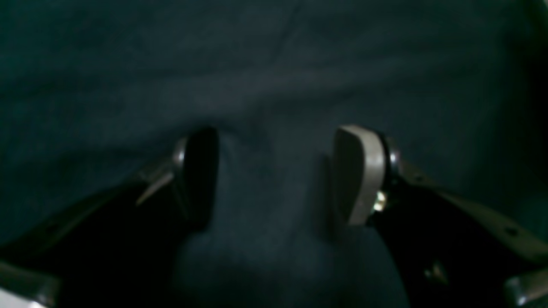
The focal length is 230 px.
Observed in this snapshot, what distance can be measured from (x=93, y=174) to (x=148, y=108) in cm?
3.9

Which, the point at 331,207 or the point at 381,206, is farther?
the point at 331,207

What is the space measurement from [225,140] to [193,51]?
0.052 m

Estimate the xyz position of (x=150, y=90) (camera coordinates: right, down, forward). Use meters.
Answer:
(-0.064, -0.033, 0.116)

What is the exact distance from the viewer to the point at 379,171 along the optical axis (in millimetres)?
74

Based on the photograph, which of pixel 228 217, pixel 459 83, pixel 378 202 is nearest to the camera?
pixel 378 202

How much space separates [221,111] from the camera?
12.0 cm

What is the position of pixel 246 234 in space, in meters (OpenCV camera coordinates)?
(-0.015, 0.036, 0.108)

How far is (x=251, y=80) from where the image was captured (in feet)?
0.416

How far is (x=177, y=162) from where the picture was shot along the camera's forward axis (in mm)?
77

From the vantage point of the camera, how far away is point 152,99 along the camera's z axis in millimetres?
115

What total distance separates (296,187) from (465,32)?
18.0cm

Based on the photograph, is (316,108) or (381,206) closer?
(381,206)

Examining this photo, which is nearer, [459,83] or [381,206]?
[381,206]

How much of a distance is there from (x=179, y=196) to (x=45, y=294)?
0.042 meters

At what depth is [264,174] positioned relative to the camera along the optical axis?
0.118 m

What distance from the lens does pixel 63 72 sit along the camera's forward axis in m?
0.108

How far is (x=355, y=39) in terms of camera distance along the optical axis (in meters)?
0.145

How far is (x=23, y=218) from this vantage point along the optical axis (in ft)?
0.313

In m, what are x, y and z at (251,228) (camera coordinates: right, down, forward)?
(-0.013, 0.034, 0.110)

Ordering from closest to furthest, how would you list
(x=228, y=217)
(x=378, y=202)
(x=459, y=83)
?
(x=378, y=202) < (x=228, y=217) < (x=459, y=83)

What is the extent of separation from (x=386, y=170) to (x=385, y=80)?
9.2 cm

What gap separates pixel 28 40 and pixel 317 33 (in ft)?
0.503
